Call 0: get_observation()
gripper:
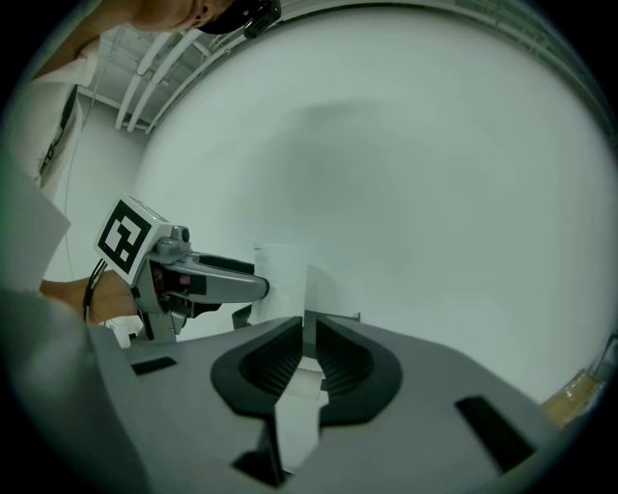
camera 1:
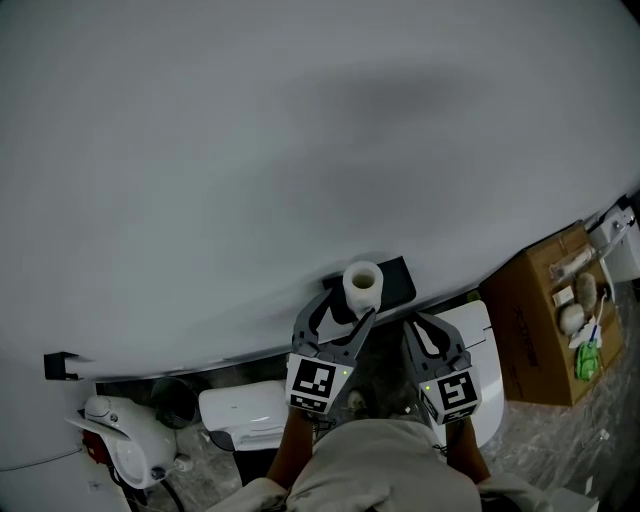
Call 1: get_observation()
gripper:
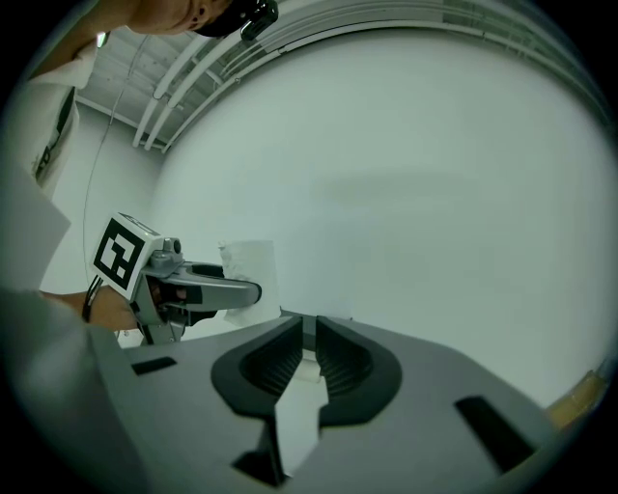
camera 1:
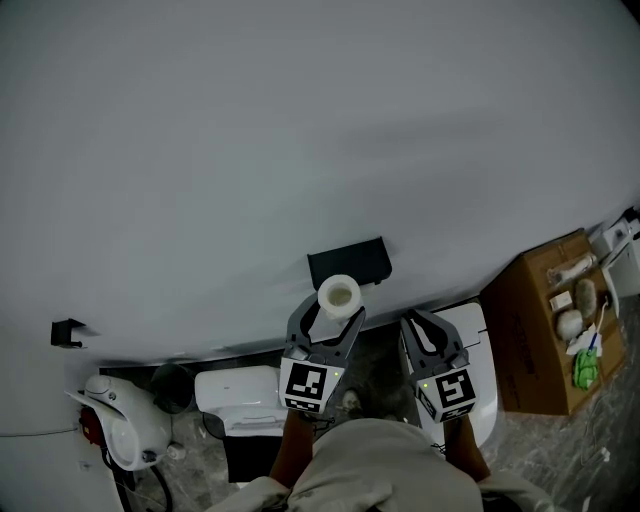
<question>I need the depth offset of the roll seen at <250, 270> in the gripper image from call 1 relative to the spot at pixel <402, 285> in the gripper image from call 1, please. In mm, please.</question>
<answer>approximately -89 millimetres</answer>
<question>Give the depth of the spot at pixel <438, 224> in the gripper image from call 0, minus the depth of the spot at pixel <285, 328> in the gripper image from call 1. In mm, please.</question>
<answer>96 millimetres</answer>
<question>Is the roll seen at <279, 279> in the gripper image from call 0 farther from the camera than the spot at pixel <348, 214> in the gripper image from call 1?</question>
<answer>no</answer>
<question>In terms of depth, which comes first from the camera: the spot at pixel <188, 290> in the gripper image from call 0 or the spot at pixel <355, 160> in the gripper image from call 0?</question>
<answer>the spot at pixel <188, 290> in the gripper image from call 0</answer>
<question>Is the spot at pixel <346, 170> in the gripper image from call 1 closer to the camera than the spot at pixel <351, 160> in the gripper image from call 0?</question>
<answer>no</answer>
